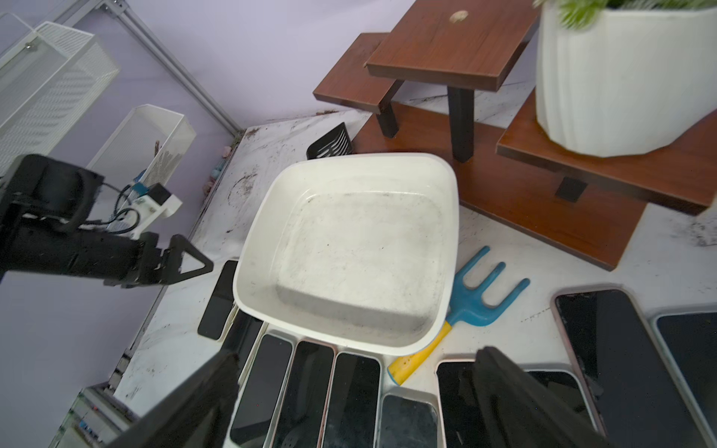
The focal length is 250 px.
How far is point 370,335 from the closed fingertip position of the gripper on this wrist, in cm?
30.5

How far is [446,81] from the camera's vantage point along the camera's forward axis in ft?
0.81

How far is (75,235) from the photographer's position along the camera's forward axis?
0.30 metres

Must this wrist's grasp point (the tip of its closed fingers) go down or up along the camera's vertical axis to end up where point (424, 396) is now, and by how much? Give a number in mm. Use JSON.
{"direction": "down", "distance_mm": 160}

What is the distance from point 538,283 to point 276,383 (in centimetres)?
41.3

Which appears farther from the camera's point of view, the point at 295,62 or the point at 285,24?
the point at 295,62

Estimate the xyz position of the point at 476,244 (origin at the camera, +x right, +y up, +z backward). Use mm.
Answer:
(188, -35, -387)

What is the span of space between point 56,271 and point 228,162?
561 millimetres

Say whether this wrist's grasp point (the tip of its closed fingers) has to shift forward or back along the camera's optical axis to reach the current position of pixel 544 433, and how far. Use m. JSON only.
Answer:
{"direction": "back", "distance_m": 0.032}

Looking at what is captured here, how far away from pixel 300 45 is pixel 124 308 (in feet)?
2.34

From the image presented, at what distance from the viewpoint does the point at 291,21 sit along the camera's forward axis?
0.51 metres

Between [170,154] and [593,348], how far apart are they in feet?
2.62

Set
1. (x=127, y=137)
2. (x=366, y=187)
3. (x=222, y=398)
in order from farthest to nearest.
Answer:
(x=127, y=137)
(x=366, y=187)
(x=222, y=398)

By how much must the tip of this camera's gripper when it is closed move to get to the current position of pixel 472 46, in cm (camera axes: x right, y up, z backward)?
(11.2, 20.4, -14.2)

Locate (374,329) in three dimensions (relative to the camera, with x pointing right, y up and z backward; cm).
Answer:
(3.1, -15.6, -38.7)

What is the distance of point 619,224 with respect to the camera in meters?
0.32

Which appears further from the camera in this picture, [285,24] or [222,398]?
[285,24]

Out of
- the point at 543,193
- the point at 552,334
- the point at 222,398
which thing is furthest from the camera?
the point at 543,193

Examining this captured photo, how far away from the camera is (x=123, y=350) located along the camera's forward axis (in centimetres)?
61.3

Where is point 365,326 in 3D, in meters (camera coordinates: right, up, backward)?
(0.018, -0.155, -0.394)

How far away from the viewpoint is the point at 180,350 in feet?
1.70

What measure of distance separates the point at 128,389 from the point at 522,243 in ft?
2.60

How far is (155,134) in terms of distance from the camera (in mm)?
621

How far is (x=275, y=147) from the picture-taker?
721 millimetres

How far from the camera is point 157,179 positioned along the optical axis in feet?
1.85

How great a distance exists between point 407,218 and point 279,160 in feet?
1.34

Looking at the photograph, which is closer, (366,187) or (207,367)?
(207,367)
